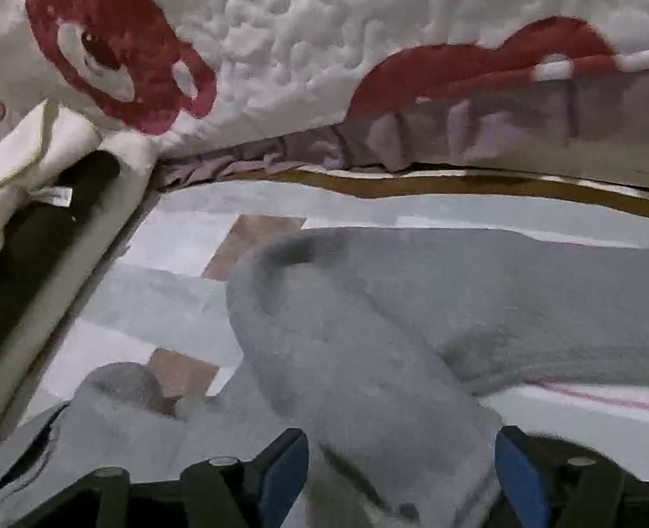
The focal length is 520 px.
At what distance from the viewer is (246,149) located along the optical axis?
0.44 metres

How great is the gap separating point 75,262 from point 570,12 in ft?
1.35

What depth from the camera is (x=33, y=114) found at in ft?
1.36

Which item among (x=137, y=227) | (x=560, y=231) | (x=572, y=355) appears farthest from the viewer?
(x=137, y=227)

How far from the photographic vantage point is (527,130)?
0.968ft

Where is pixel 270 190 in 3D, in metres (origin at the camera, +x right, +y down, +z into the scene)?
(-0.044, -0.059, 0.427)

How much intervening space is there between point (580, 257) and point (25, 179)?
40.3cm

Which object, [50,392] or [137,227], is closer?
[50,392]

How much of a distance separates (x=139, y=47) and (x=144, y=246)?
6.75 inches

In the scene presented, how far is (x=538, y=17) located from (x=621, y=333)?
0.549 feet

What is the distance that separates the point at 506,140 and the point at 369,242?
4.17 inches

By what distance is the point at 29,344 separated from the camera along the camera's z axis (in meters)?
0.40

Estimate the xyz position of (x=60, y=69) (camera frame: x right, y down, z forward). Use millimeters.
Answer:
(-272, -200, 468)

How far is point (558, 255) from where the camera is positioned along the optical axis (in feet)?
0.89

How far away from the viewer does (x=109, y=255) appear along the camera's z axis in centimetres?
47.0

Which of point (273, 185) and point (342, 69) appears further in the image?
point (273, 185)

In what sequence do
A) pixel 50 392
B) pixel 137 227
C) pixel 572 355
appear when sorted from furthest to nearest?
1. pixel 137 227
2. pixel 50 392
3. pixel 572 355

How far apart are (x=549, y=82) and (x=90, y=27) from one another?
14.51 inches

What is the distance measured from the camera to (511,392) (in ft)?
0.79

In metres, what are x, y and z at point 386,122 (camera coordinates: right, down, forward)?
(0.040, -0.096, 0.349)

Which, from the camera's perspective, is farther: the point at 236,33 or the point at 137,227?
the point at 137,227

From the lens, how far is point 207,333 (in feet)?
1.18

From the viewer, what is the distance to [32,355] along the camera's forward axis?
0.41 meters
